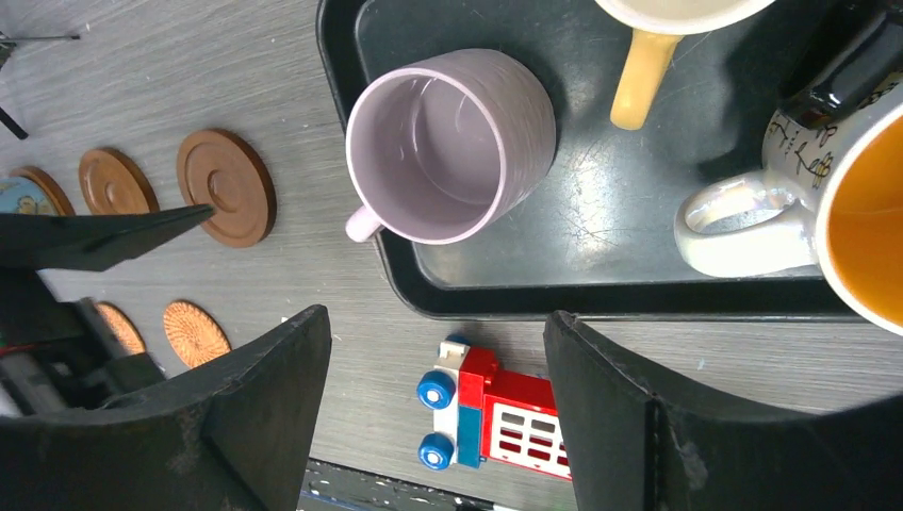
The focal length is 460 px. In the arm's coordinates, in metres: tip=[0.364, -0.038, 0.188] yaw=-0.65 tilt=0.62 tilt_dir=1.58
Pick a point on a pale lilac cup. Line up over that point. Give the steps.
Pale lilac cup: at (449, 138)
Going straight down, the gripper lands at: (550, 192)
Offset right in the picture ≈ -0.067 m
Offset up in the picture ≈ 0.031 m
Picture right, in the arm's axes = (cos(yaw), sin(yaw)) = (cos(-0.65), sin(-0.65)) = (0.796, -0.605)
Picture up, in the arm's axes = (-sin(yaw), cos(yaw)) = (0.605, 0.796)
Move = offset right × picture right + offset up × picture up = -0.067 × (0.796, -0.605) + 0.031 × (0.605, 0.796) = (-0.035, 0.065) m
New position = tip + move = (0.364, -0.038) + (-0.035, 0.065) = (0.329, 0.027) m
Length of the move = √((-0.035)² + 0.065²) = 0.074 m
Lined up before the move (within 0.02 m)? 0.074 ≥ 0.02, so no
